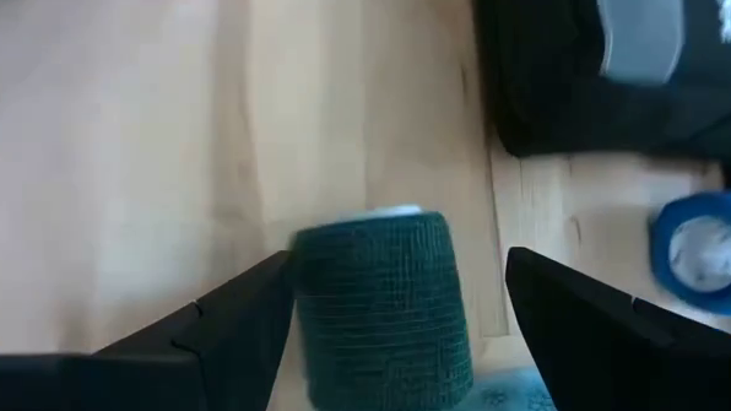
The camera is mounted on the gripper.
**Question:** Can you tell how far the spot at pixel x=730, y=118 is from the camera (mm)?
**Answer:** Around 135mm.

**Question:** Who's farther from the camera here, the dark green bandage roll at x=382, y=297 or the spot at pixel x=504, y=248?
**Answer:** The spot at pixel x=504, y=248.

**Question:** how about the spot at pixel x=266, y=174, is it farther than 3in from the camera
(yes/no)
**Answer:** Yes.

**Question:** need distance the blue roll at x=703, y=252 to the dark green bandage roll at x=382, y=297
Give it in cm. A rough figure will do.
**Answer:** Around 14cm.

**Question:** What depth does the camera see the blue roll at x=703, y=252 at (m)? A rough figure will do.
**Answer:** Around 0.15m.

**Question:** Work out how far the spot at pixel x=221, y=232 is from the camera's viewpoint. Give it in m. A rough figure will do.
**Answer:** Around 0.14m.

